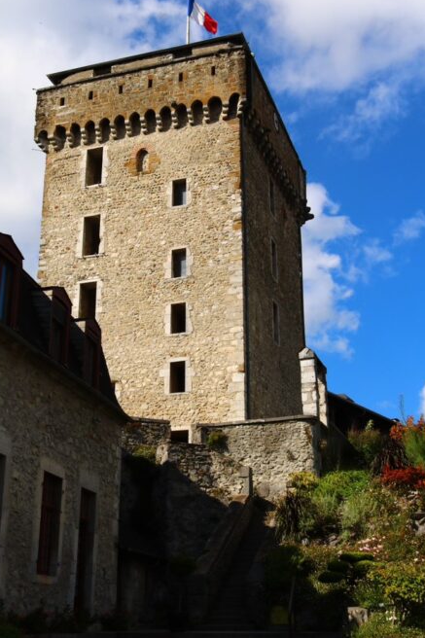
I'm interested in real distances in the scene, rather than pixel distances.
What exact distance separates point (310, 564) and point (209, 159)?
14239 millimetres

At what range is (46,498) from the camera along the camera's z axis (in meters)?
11.7

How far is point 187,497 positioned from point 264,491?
1832 millimetres

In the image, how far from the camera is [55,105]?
2680 centimetres

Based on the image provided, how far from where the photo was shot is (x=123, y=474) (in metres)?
17.6

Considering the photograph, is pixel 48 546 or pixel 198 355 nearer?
pixel 48 546

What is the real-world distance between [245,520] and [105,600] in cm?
460

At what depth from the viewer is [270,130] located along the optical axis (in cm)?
2680

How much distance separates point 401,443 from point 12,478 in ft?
40.0

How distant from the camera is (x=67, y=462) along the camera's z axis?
12277 millimetres

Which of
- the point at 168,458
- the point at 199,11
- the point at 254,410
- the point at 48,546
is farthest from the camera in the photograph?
the point at 199,11

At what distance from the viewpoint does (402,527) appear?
1486cm

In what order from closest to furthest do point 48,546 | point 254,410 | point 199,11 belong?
point 48,546
point 254,410
point 199,11

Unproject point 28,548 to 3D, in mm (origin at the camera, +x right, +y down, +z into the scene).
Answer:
(-2480, 3090, 10762)

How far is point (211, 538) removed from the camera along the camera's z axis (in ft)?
52.3

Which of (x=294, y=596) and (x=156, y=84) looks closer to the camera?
(x=294, y=596)

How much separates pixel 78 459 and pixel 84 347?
1.99 m

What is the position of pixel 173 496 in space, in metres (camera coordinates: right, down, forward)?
(-0.86, 3.93, 17.73)

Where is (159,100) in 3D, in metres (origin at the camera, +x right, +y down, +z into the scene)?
(-1.70, -6.95, 25.37)

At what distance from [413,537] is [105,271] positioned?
13378 mm

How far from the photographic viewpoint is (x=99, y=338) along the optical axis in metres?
14.7

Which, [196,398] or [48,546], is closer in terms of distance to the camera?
[48,546]

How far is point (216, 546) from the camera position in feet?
50.8
